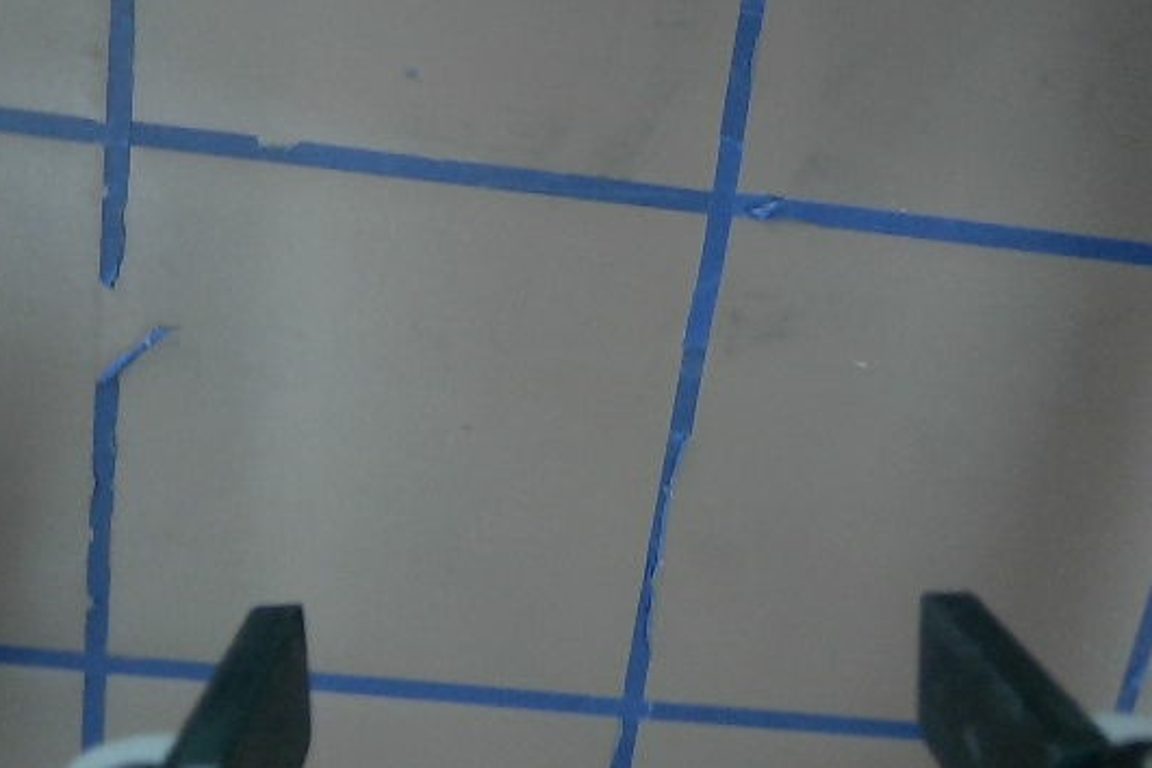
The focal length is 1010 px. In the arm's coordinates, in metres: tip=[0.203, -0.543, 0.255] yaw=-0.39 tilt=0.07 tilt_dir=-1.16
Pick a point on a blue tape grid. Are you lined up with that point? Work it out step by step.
Blue tape grid: pixel (116, 135)
Spot straight below the gripper: (533, 303)
Offset right in the picture ≈ -0.161 m
Offset up in the picture ≈ 0.074 m
Picture right, in the arm's axes = (cos(yaw), sin(yaw)) = (cos(-0.39), sin(-0.39)) = (0.925, -0.380)
Picture up, in the arm's axes = (-sin(yaw), cos(yaw)) = (0.380, 0.925)
Move = offset right × picture right + offset up × picture up = -0.161 × (0.925, -0.380) + 0.074 × (0.380, 0.925) = (-0.121, 0.130) m
New position = tip + move = (0.203, -0.543) + (-0.121, 0.130) = (0.082, -0.413) m
Distance to move = √((-0.121)² + 0.130²) = 0.178 m
Lined up (within 0.02 m)? 0.178 ≥ 0.02, so no
